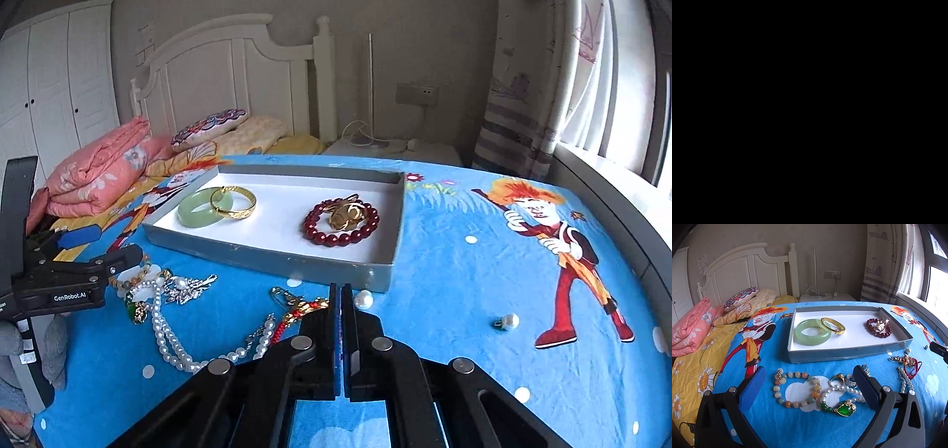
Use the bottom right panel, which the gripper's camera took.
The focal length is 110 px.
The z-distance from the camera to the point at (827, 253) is 78.6 cm.
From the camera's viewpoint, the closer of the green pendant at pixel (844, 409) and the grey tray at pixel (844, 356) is the green pendant.
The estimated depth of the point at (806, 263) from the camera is 85.1 cm.
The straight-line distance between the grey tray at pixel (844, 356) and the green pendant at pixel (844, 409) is 9.0 cm.
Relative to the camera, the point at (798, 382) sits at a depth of 15.3 cm.
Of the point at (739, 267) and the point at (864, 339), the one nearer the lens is the point at (864, 339).
